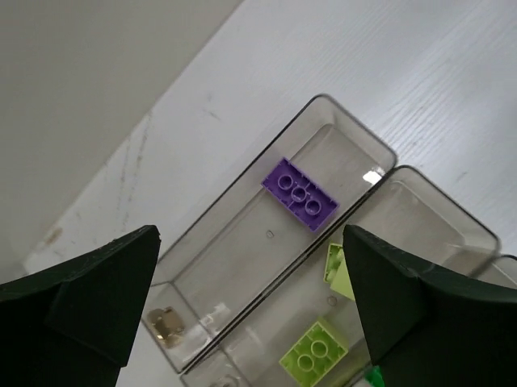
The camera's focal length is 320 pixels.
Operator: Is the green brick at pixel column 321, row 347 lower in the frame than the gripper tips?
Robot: Yes.
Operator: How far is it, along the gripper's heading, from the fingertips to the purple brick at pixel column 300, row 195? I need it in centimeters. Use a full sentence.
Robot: The remaining forward travel before the fingers are even with the purple brick at pixel column 300, row 195 is 8.8 cm.
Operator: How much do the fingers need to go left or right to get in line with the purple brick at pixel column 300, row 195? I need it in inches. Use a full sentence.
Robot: The arm's lateral step to align the jaws with the purple brick at pixel column 300, row 195 is 1.6 in to the right.
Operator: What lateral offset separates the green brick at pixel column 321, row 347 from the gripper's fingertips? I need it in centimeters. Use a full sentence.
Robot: The off-center distance of the green brick at pixel column 321, row 347 from the gripper centerline is 5.3 cm to the right.
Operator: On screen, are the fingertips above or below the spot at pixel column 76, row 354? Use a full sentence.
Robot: In the 2D image, the fingertips are above the spot at pixel column 76, row 354.
